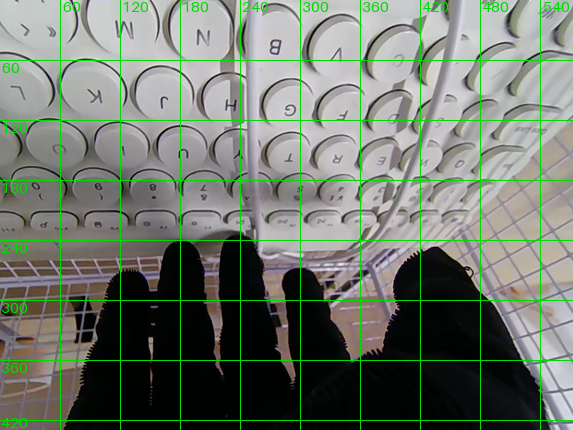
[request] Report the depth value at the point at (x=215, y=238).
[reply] 5 inches
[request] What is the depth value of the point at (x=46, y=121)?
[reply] 3 inches
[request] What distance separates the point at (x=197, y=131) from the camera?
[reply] 4 inches
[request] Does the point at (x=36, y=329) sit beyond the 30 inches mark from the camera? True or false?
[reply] false
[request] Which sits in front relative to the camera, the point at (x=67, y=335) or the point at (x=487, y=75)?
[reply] the point at (x=487, y=75)
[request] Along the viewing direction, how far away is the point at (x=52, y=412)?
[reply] 13 inches
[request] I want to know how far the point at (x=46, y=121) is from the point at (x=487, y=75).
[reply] 5 inches
